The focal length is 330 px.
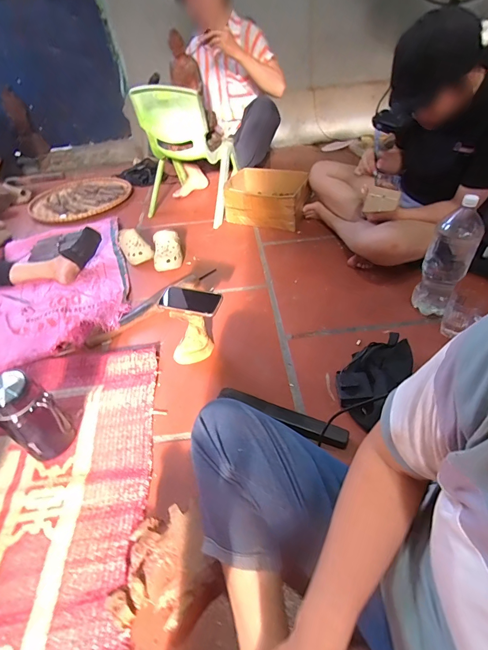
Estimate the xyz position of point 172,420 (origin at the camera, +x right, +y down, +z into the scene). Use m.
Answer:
(-0.167, 0.224, 0.772)

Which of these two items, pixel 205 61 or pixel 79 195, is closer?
pixel 205 61

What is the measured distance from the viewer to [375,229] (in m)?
0.970

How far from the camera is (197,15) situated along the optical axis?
1.342 meters

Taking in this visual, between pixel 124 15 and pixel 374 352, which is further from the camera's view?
pixel 124 15

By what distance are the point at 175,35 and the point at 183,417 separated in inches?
47.92

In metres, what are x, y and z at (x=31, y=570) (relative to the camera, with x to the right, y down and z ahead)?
(-0.374, 0.433, 0.584)

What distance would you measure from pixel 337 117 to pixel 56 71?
5.170ft

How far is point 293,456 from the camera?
0.484 meters

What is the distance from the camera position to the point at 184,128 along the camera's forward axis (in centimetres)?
121.0

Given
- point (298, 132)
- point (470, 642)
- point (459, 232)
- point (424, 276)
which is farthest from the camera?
point (298, 132)

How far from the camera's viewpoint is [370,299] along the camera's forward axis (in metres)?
1.043

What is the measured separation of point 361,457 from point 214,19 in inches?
66.11

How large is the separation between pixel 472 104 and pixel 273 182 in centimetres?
75.2

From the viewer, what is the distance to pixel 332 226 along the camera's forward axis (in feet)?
4.188

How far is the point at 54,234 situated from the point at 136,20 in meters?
1.104

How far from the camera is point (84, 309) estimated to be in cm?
106.3

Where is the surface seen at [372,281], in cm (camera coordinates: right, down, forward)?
(41.9, -14.1, 107.8)

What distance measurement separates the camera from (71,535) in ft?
2.026

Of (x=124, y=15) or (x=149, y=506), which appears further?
(x=124, y=15)

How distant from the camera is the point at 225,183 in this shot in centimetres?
131.6

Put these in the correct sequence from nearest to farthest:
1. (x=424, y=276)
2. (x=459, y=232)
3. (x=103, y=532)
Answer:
(x=103, y=532) → (x=459, y=232) → (x=424, y=276)

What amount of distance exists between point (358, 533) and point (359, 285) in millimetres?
845
